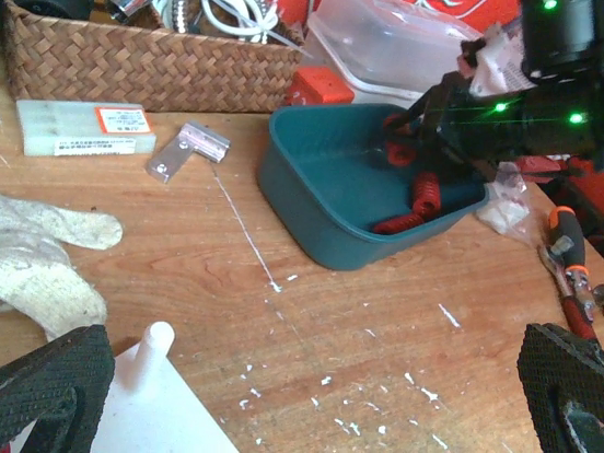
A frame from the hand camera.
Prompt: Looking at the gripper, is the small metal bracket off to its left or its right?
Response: left

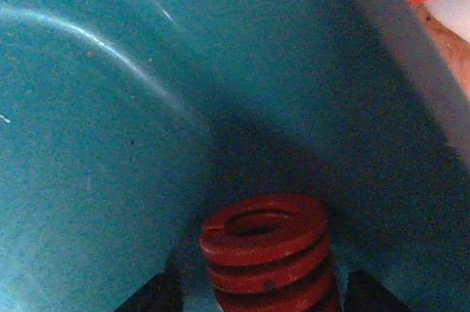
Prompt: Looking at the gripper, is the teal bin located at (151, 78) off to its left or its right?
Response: left

